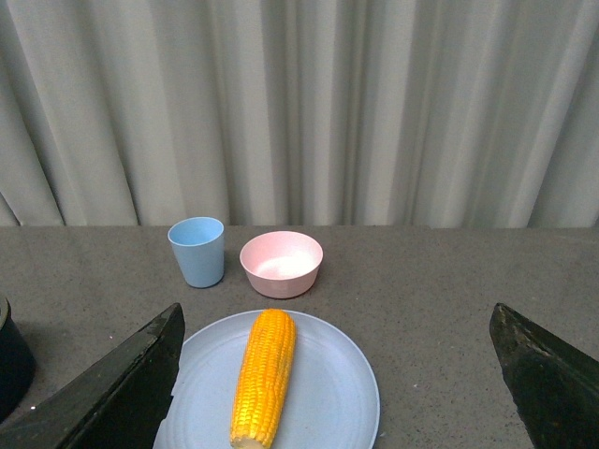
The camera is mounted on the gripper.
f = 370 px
| distant one of the point at 184,383, the point at 422,139 | The point at 422,139. |
| 3D dist the point at 184,383 to the point at 27,195 | 0.521 metres. |
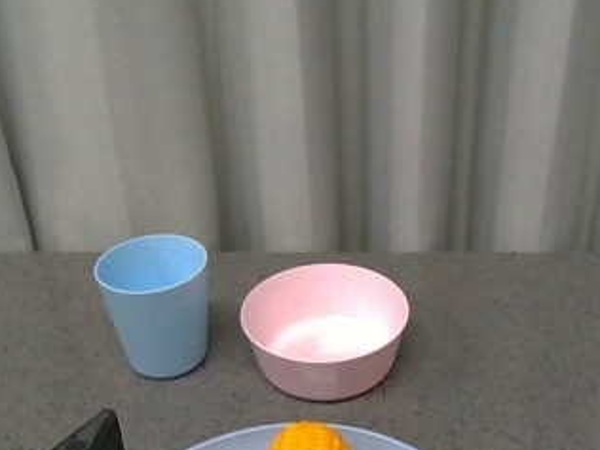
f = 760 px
| 3D dist the point at 359,337 to the point at 173,371 | 0.140 metres. |
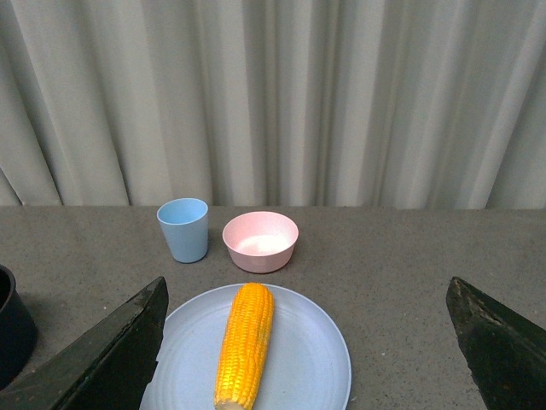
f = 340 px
| 3D dist the point at 463,223 to the point at 246,60 | 0.497 metres. |
